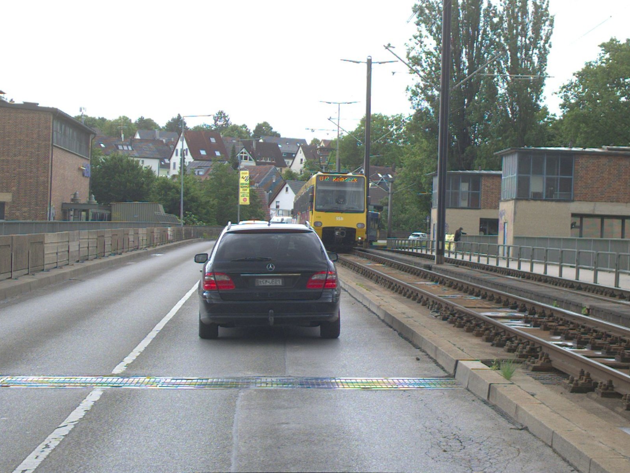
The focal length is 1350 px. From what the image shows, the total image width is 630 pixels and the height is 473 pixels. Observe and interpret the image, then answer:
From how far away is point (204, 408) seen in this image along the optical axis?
422 inches

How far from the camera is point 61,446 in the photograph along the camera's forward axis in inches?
345

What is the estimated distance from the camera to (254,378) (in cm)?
1275

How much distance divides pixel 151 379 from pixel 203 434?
3202 millimetres

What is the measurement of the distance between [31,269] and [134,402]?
1867 centimetres

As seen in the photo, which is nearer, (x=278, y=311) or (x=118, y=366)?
(x=118, y=366)

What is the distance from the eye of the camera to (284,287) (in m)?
15.8

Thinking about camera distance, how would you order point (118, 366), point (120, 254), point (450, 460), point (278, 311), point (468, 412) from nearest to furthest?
point (450, 460)
point (468, 412)
point (118, 366)
point (278, 311)
point (120, 254)

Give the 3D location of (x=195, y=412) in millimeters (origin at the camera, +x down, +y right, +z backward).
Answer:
(1375, -941, -10601)

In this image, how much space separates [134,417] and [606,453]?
378 cm

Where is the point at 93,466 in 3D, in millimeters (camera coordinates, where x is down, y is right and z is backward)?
(1379, -1341, -8148)

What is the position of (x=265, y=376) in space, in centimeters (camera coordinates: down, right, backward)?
(135, -48, -1305)

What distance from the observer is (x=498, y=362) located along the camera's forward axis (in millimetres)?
13094

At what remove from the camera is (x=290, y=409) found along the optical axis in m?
10.8

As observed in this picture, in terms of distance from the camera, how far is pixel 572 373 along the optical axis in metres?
13.0

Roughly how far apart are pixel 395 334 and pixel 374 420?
25.1 feet

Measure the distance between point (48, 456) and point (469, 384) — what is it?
5.17m

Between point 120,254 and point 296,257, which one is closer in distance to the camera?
point 296,257

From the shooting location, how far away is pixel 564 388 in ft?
39.3

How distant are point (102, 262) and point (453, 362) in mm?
26195

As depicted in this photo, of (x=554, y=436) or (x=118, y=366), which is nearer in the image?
(x=554, y=436)

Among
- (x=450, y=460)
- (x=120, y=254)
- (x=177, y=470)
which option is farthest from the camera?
(x=120, y=254)

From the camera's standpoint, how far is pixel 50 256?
31307 millimetres
